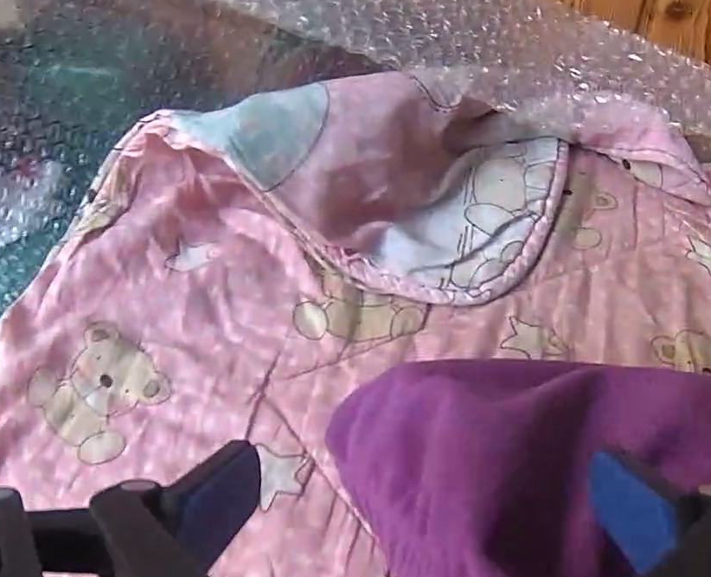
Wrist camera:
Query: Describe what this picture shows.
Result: A pink quilt printed with teddy bears and stars lies with its top edge folded over, with bubble wrap behind it and a purple cloth in front near the gripper's blue-tipped jaws.
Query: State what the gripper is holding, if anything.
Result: The gripper's jaws are open and don't appear to be holding anything.
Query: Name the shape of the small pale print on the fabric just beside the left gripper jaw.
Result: It is a five-pointed star.
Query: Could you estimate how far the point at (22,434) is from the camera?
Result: About 24.3 cm
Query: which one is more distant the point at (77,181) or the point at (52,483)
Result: The point at (77,181)
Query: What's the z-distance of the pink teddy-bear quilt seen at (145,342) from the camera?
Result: About 27.5 cm
